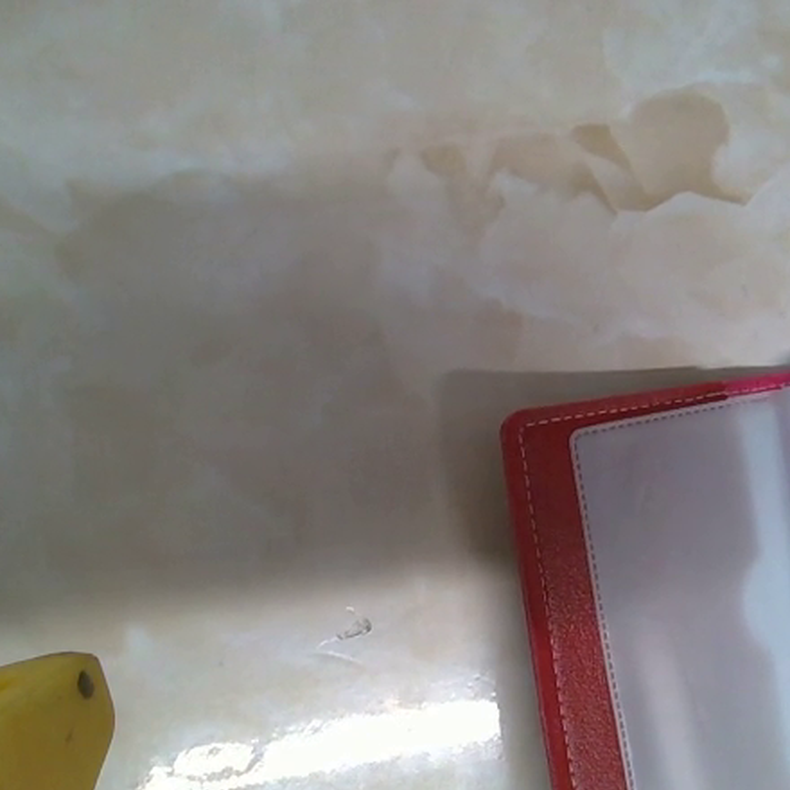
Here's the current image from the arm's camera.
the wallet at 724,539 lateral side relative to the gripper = right
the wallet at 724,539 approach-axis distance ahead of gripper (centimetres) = 6.8
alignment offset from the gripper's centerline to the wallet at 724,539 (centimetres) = 6.1 right, 2.2 down
